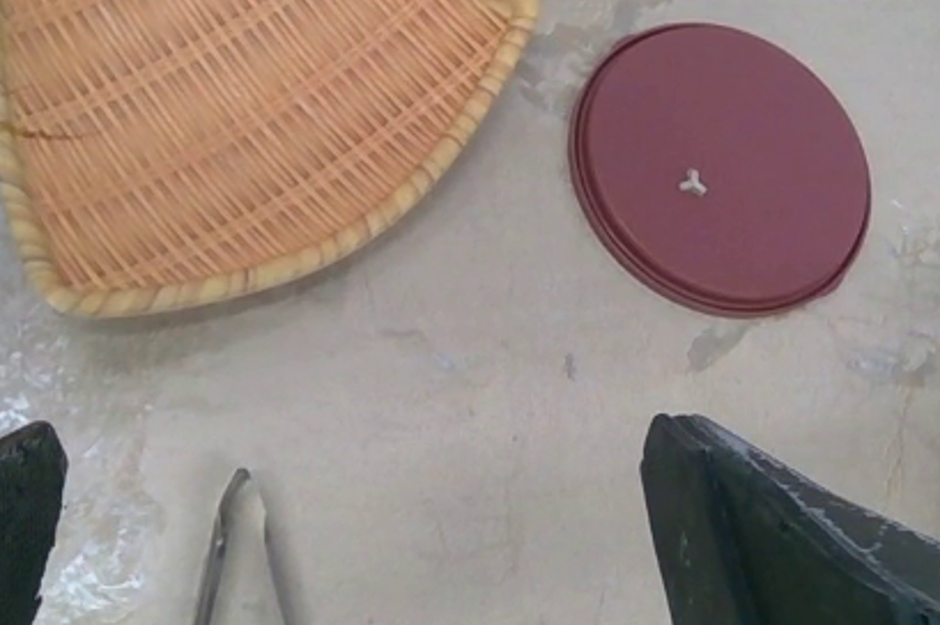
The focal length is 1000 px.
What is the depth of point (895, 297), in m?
0.450
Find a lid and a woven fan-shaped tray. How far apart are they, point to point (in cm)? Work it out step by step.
Lid: at (713, 145), depth: about 44.6 cm
Woven fan-shaped tray: at (253, 44), depth: about 42.6 cm
Offset across the image: about 20.8 cm
Depth offset = 44.6 - 42.6 = 2.0 cm
Total distance = sqrt(offset across the image^2 + depth offset^2) = sqrt(20.8^2 + 2.0^2) = 20.9 cm
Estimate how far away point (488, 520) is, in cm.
38.3
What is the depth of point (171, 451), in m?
0.371
